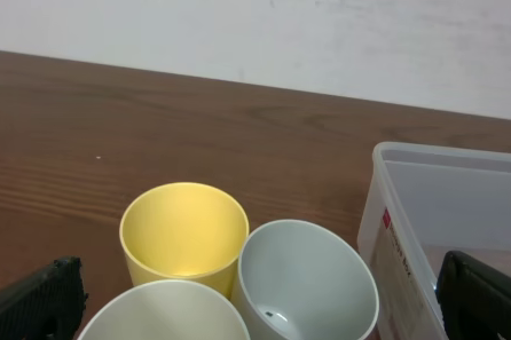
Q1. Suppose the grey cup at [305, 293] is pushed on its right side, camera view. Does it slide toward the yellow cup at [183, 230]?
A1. Yes

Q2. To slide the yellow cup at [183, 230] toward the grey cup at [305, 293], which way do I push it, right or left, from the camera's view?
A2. Right

